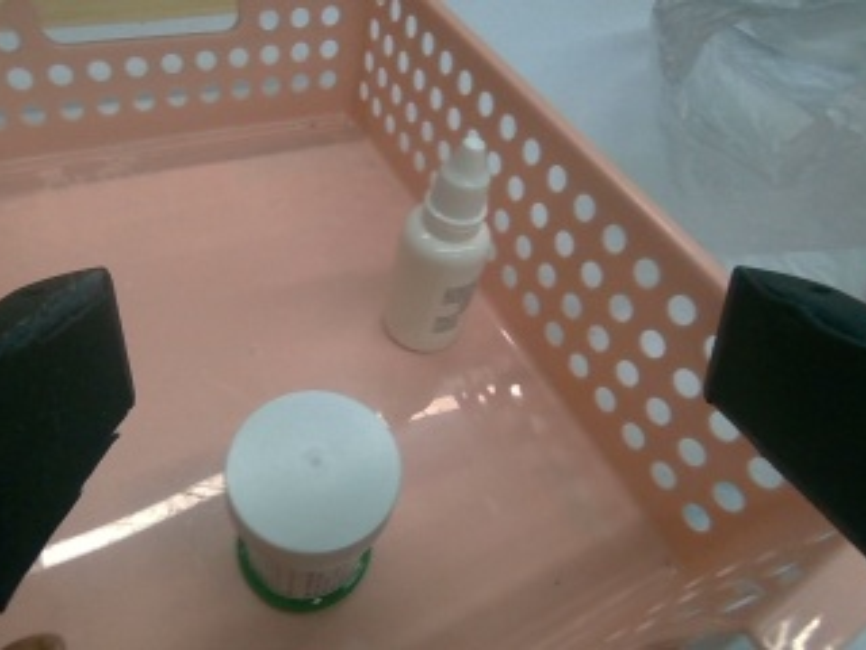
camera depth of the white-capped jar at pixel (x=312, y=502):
5 in
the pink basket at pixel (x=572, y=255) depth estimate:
8 in
